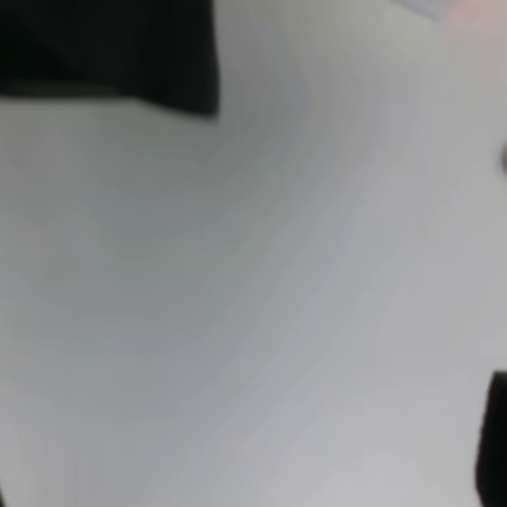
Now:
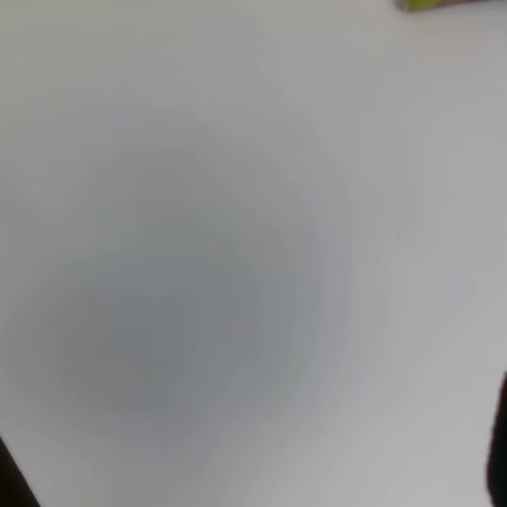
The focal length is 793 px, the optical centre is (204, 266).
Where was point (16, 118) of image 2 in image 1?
[109, 215]
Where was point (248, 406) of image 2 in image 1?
out of view
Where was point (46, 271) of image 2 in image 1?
[103, 392]
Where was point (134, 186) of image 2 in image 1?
[205, 323]
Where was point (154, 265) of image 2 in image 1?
[204, 414]
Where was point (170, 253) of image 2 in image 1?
[221, 406]
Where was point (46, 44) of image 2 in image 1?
[156, 136]
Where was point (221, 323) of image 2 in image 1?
[250, 493]
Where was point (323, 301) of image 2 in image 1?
[348, 499]
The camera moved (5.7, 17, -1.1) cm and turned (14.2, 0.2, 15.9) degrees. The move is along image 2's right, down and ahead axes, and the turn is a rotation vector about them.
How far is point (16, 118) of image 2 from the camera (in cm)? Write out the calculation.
Same point in image 1: (109, 215)
Lens distortion: small
Without the rotation = (109, 215) rotated by (-14.2, -0.2, -15.9) degrees = (121, 440)
Parallax in y = 440 - 118 = 322 px
Pixels from centre = 440 - 266 = 174 px
Depth = (focal length · move down - pixels from centre · move ahead) / parallax = (793 · 17 - 174 · (-1.1)) / 322 = (13481 - (-191.4)) / 322 = 13672.4 / 322 = 42.5 cm
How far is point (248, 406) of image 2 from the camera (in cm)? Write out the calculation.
Same point in image 1: out of view, so can't triangulate
Depth ≈ 35.2 cm
